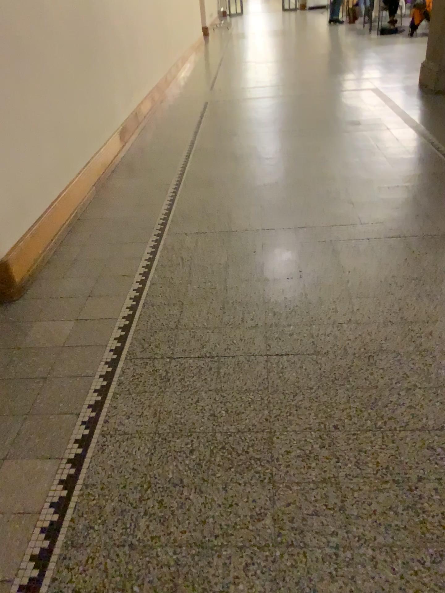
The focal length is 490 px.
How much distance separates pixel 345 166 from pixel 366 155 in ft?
1.03

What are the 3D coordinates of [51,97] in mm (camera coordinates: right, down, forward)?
(-1075, -1216, 3090)

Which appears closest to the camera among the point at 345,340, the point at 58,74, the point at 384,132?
the point at 345,340

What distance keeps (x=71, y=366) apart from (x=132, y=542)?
0.86 meters

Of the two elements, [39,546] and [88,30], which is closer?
[39,546]

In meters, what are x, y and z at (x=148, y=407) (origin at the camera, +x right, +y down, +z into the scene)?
(-0.27, 0.43, 1.80)

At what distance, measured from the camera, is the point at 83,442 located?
169cm

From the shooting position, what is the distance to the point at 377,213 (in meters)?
3.02

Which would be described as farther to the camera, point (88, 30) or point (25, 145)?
point (88, 30)

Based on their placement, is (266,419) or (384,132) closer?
(266,419)

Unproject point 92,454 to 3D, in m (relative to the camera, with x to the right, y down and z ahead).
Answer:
(-0.43, 0.55, 1.64)

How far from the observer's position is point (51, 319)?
2334 mm

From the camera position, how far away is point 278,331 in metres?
2.12

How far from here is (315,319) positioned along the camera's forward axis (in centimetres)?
216

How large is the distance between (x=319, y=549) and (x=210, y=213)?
230 centimetres

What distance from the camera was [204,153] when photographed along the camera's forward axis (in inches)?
171

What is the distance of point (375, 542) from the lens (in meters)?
1.31

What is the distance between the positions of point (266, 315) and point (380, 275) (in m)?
0.63

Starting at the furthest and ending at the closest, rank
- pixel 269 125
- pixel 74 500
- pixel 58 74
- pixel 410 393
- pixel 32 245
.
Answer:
pixel 269 125, pixel 58 74, pixel 32 245, pixel 410 393, pixel 74 500

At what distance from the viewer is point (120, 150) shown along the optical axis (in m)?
4.59

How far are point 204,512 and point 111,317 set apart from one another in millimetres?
1128

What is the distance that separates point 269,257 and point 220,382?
100 centimetres

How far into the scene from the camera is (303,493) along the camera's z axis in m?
1.45
